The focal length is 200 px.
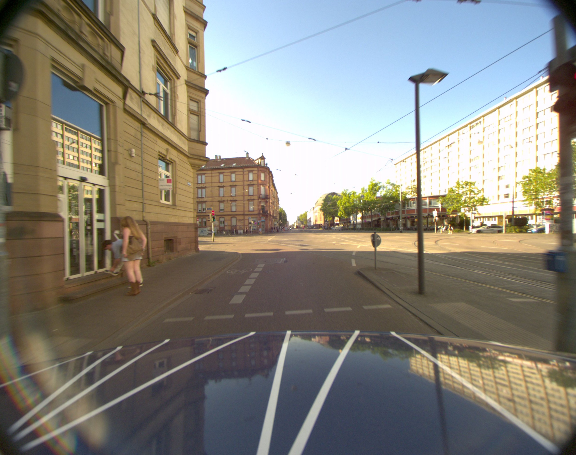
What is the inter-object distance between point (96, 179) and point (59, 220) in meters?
1.40

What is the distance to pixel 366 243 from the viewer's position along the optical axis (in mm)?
23329

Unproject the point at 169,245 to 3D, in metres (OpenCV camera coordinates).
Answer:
(-5.70, 0.76, 9.63)

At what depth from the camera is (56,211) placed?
4186mm

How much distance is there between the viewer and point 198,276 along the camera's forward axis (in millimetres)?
6913

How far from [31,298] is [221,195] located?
50440mm

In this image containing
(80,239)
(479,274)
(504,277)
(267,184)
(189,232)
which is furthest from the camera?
(267,184)

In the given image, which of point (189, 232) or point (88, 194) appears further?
point (189, 232)

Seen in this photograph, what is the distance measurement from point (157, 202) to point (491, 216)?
282ft

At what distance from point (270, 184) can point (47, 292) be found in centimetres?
5270

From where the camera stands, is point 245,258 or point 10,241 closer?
point 10,241

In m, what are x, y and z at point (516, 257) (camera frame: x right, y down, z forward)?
(14.23, 1.71, 12.65)

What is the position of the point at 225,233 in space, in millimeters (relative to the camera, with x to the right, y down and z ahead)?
(-13299, 789, 42332)

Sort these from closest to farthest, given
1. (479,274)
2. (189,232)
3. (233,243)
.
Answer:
(479,274)
(189,232)
(233,243)

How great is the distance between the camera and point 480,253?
14.3 m

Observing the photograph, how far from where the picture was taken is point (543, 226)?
36667mm

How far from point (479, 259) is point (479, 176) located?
79620 mm

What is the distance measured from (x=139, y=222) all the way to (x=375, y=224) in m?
73.3

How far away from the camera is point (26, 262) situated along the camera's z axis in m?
3.39

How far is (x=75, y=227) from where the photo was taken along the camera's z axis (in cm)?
454

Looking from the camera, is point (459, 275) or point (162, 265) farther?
point (162, 265)

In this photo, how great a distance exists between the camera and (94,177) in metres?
5.19

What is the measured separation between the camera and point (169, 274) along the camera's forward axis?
274 inches
